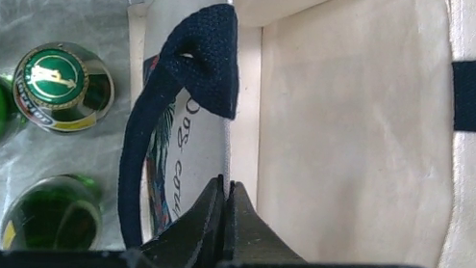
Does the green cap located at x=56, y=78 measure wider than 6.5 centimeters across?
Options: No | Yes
No

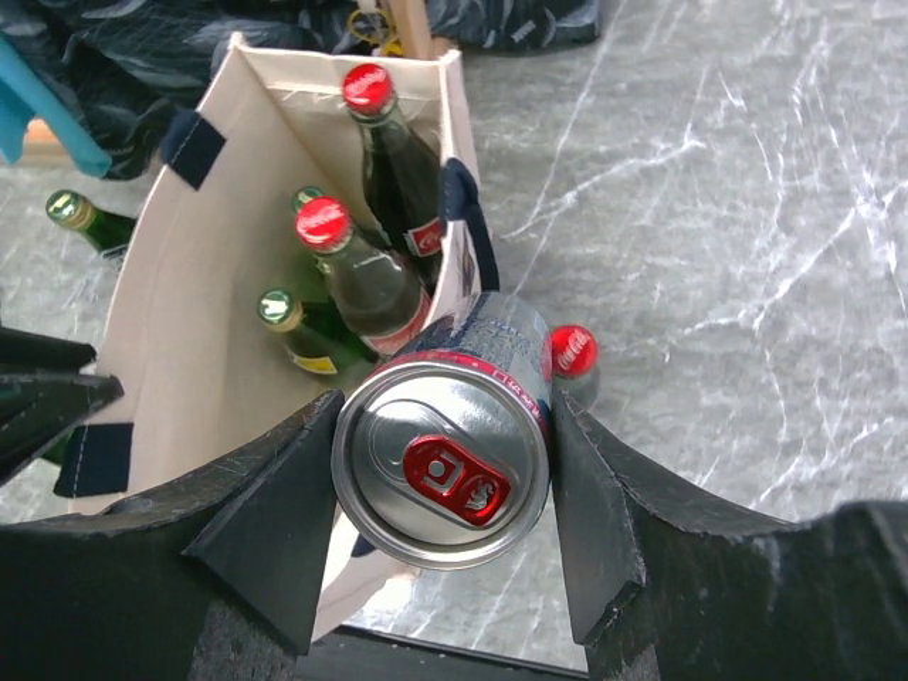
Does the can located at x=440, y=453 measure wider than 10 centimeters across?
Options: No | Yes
No

